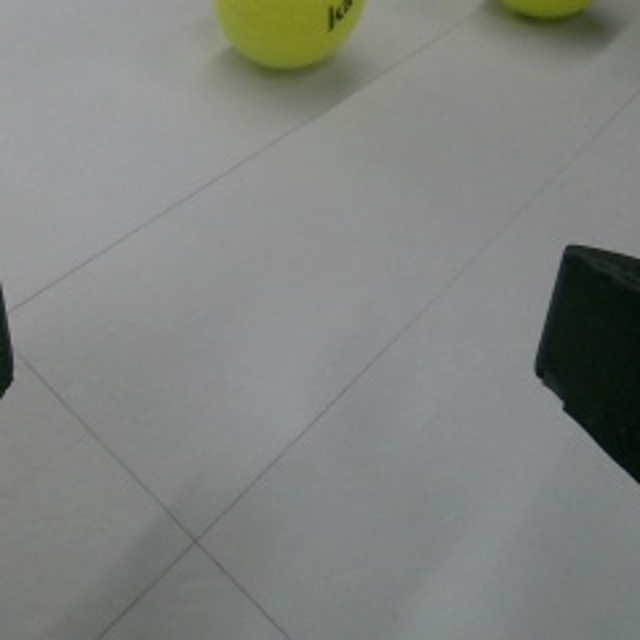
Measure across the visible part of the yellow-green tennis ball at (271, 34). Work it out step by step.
Actual size ≈ 5.4 cm
Edge pixels: (225, 34), (350, 34)
Size in pixels = 350 - 225 = 125 px
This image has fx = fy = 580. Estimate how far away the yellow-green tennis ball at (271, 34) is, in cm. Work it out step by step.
Depth = focal length · actual size / size in pixels = 580 · 5.4 / 125 = 25.1 cm
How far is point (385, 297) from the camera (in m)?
0.184
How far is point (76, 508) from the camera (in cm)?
14.0
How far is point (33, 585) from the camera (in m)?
0.129
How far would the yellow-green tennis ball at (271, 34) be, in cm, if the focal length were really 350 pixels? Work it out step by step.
Depth = focal length · actual size / size in pixels = 350 · 5.4 / 125 = 15.1 cm
